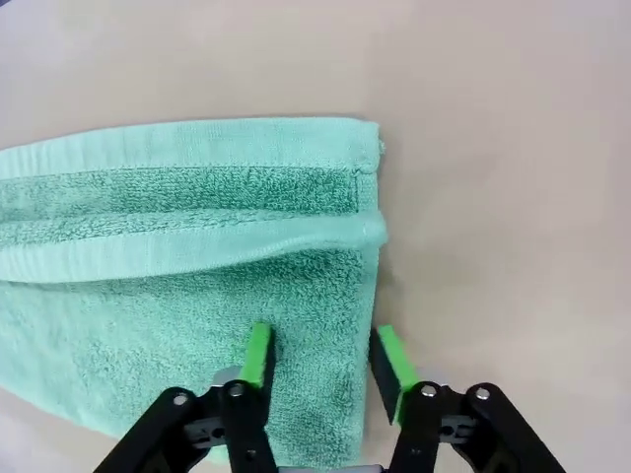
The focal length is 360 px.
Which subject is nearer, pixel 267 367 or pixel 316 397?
pixel 267 367

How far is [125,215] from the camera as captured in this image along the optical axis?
0.144 metres

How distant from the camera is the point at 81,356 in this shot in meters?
0.157

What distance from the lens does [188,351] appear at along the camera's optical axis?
14.8cm

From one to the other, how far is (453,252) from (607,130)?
0.317 ft

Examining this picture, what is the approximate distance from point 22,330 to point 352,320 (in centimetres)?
20.4

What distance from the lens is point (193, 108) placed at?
136 millimetres

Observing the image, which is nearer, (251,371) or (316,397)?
(251,371)

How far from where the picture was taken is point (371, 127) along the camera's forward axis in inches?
5.03

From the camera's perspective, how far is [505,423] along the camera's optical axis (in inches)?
3.12

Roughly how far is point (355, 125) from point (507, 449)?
0.117 m

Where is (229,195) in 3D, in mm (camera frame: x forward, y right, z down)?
(135, -34, -19)

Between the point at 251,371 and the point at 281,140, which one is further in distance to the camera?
the point at 281,140

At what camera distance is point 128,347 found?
0.152m

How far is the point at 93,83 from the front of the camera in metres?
0.137

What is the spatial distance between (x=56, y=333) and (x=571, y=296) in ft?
0.877

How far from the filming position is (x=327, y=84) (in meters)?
0.129

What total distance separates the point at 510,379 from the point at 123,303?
0.191 meters

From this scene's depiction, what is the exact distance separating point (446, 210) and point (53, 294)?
0.195 metres

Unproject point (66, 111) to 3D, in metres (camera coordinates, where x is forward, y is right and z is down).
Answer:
(0.141, -0.128, -0.067)

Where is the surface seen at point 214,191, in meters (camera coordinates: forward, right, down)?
(0.136, -0.041, -0.021)
